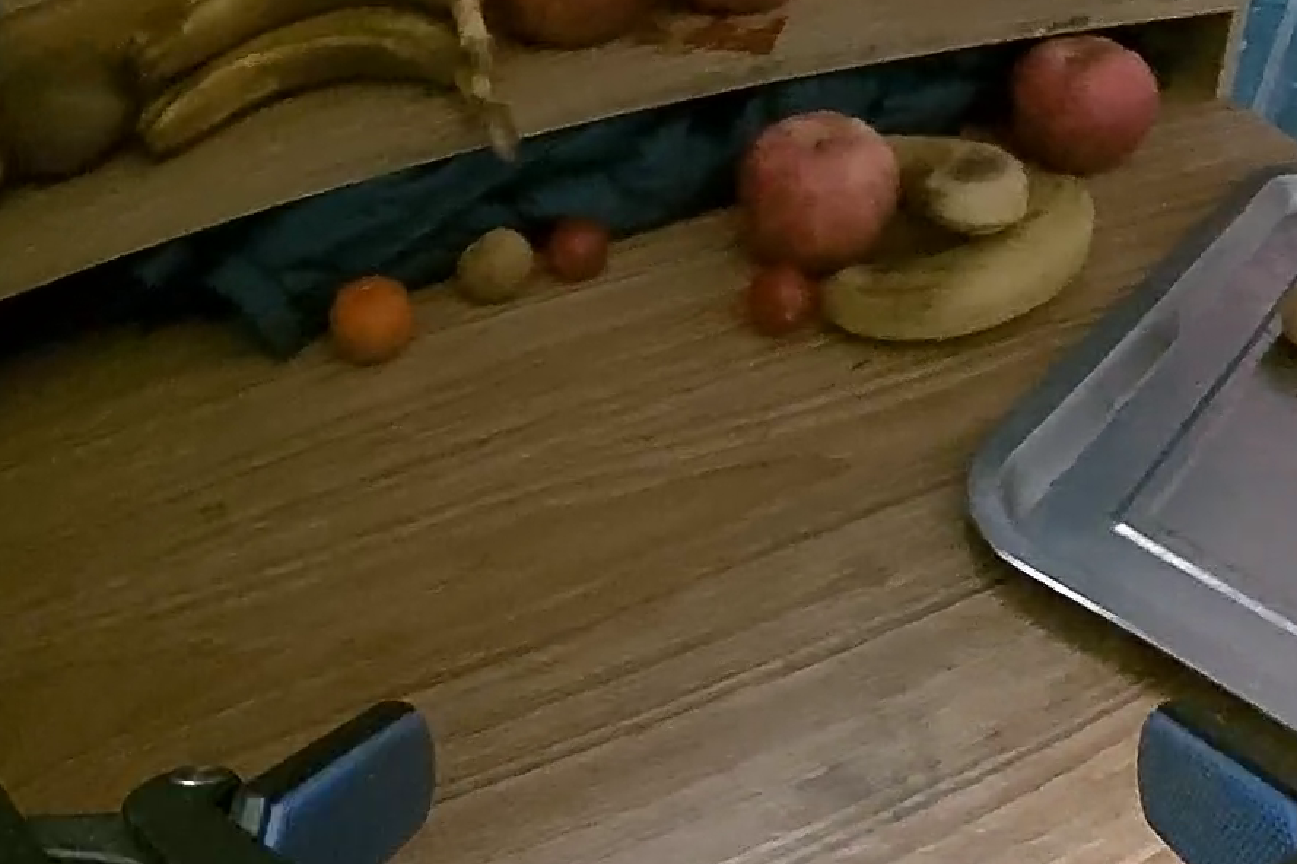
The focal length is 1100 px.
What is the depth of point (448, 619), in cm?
30.3
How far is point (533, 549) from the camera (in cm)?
32.3
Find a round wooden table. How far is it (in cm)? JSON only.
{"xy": [556, 555], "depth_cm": 32.2}
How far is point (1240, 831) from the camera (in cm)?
9.7
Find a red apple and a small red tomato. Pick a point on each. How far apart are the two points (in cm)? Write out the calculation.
Red apple: pixel (822, 187), depth ≈ 38.8 cm
Small red tomato: pixel (775, 297), depth ≈ 38.7 cm
Difference across the image ≈ 4.4 cm
Depth difference = 38.8 − 38.7 = 0.1 cm
Distance = √(difference across the image² + depth difference²) = √(4.4² + 0.1²) = 4.4 cm
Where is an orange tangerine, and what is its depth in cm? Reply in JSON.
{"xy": [371, 315], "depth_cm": 37.3}
